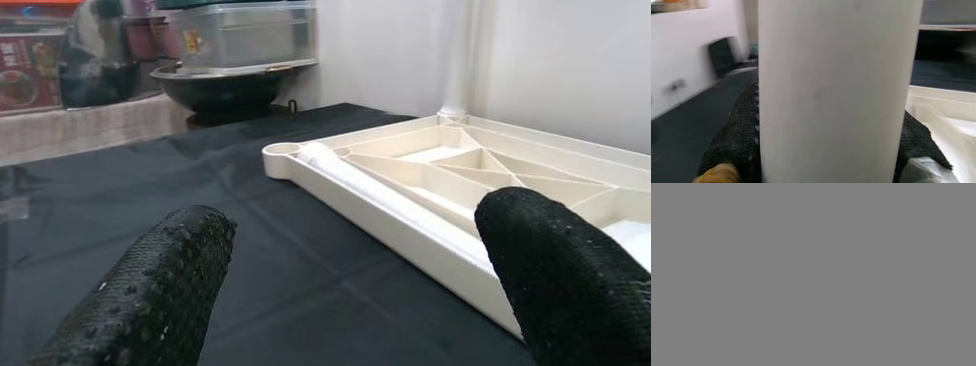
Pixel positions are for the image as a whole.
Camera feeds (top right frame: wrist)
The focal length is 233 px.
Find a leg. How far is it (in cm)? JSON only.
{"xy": [837, 74], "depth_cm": 5.3}
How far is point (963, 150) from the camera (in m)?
0.328
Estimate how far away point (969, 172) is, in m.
0.294
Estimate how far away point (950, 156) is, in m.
0.320
